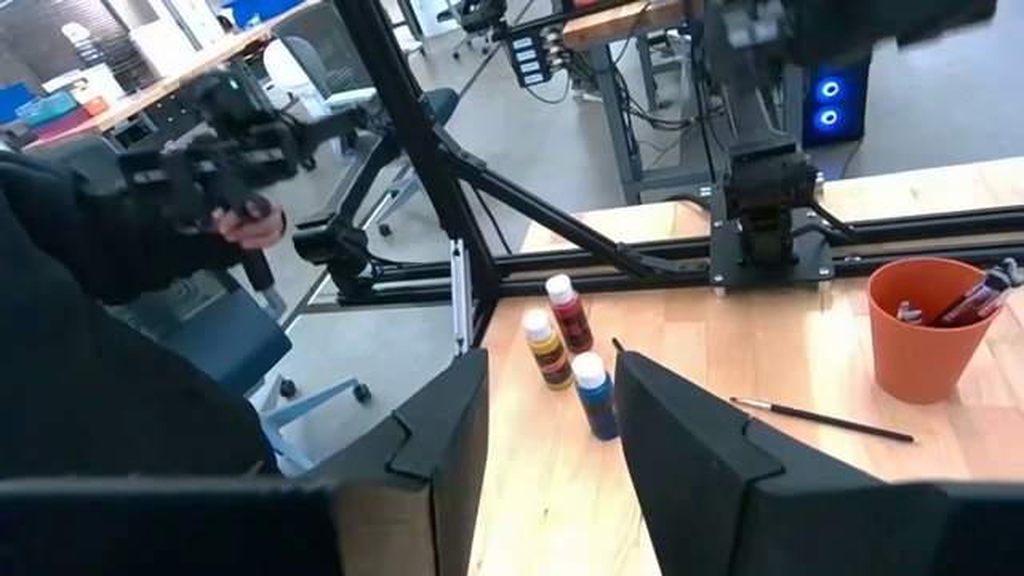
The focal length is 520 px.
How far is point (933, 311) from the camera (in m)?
0.42
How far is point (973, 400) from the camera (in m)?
0.43
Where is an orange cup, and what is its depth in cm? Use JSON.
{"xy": [927, 327], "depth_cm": 38.4}
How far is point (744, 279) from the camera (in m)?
0.58
